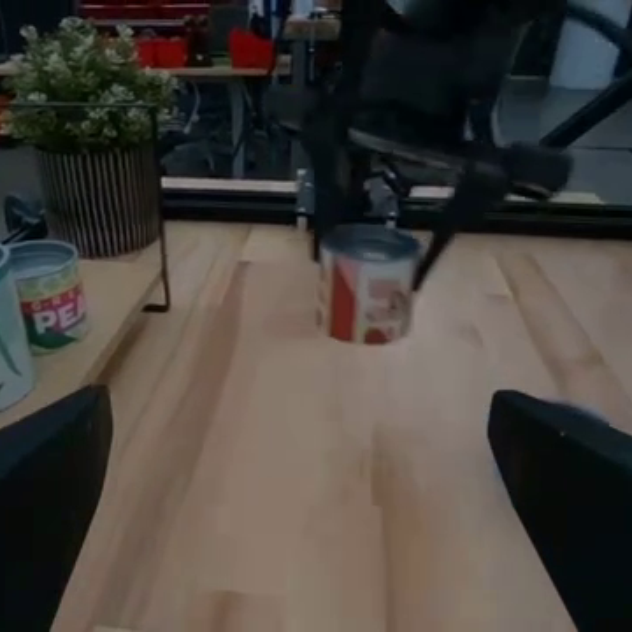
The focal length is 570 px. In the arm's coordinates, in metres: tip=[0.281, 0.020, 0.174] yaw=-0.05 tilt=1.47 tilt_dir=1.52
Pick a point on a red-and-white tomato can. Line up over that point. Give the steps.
Red-and-white tomato can: at (366, 288)
Spot straight below the gripper: below the picture
Error right in the picture ≈ 0.056 m
Error up in the picture ≈ 0.243 m
Picture right, in the arm's axes = (cos(yaw), sin(yaw)) = (cos(-0.05), sin(-0.05)) = (0.999, -0.050)
Picture up, in the arm's axes = (-sin(yaw), cos(yaw)) = (0.050, 0.999)
Move = error right × picture right + error up × picture up = 0.056 × (0.999, -0.050) + 0.243 × (0.050, 0.999) = (0.068, 0.240) m
New position = tip + move = (0.281, 0.020) + (0.068, 0.240) = (0.349, 0.260) m
Distance to move = √(0.068² + 0.240²) = 0.249 m
Already lined up (within 0.02 m)? 0.249 ≥ 0.02, so no
